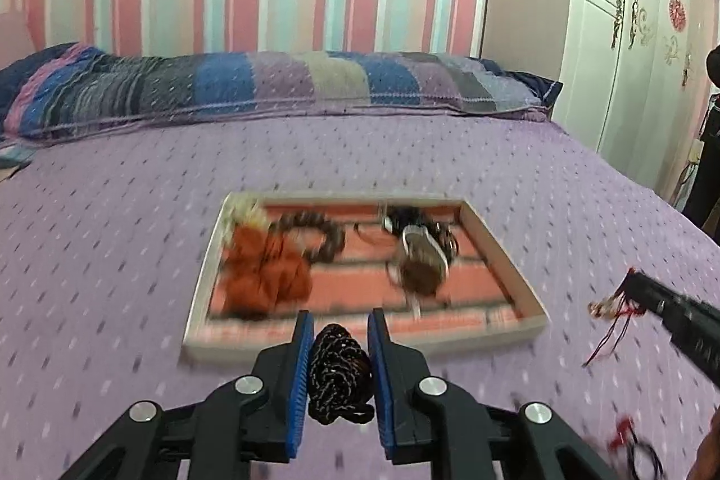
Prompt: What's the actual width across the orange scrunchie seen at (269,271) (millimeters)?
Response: 80mm.

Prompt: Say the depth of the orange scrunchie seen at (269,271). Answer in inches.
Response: 12.4in.

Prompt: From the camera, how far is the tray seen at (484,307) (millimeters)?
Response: 345mm.

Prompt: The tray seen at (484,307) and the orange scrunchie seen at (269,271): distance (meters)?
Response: 0.227m.

